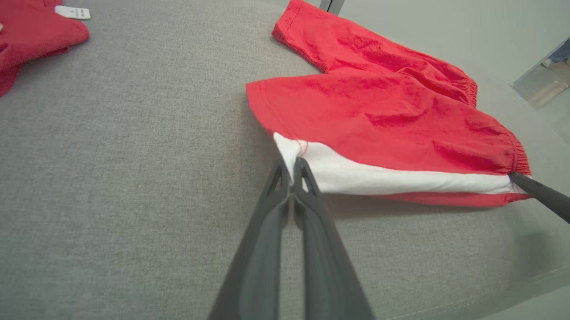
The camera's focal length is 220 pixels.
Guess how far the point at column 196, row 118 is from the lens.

18.9 centimeters.

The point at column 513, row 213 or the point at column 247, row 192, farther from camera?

It's the point at column 513, row 213.

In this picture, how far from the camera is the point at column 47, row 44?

That's 16.8 centimeters.

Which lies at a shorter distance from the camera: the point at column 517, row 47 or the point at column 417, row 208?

It looks like the point at column 417, row 208 is nearer.

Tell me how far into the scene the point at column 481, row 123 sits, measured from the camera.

The depth is 26.2 centimeters.

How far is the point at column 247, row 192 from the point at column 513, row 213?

Around 31.9 centimeters.

